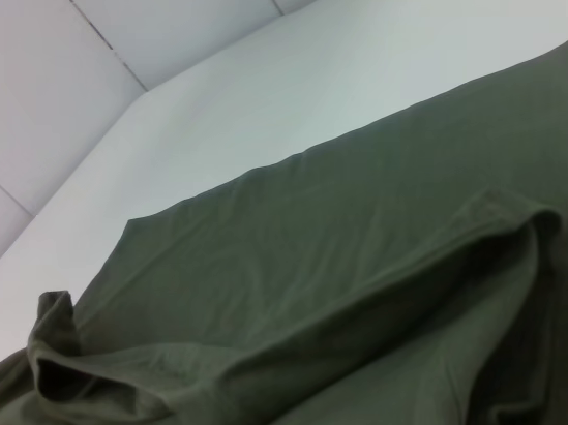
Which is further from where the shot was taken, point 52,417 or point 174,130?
point 174,130

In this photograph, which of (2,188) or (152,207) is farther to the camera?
(2,188)

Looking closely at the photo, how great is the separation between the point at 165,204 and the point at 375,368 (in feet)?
1.473

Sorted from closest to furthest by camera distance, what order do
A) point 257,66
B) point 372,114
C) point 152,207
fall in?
point 372,114
point 152,207
point 257,66

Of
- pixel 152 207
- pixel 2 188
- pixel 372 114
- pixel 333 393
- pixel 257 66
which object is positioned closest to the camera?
pixel 333 393

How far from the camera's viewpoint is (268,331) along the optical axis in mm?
408

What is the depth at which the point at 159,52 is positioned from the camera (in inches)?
47.96

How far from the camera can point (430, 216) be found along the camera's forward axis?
0.394 m

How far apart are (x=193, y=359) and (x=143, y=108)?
849mm

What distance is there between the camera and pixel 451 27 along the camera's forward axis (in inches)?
23.88

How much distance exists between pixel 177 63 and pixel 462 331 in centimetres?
102.4

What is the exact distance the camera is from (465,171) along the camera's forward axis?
412 mm

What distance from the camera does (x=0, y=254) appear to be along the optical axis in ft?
3.398

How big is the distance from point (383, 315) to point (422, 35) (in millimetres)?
389

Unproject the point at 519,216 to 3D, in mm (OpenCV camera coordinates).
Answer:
(127, 2, 334)

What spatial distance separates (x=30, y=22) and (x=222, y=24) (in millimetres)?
347

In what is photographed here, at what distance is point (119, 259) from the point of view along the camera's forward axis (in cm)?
67.4

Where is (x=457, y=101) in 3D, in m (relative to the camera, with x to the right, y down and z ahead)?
(0.136, -0.087, 0.488)

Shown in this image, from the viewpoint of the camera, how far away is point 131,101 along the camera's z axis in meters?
1.289

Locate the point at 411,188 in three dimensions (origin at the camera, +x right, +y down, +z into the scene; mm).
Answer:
(89, -17, 434)

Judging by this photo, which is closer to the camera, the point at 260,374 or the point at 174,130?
the point at 260,374

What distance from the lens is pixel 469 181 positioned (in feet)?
1.312

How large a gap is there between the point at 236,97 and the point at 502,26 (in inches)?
16.70
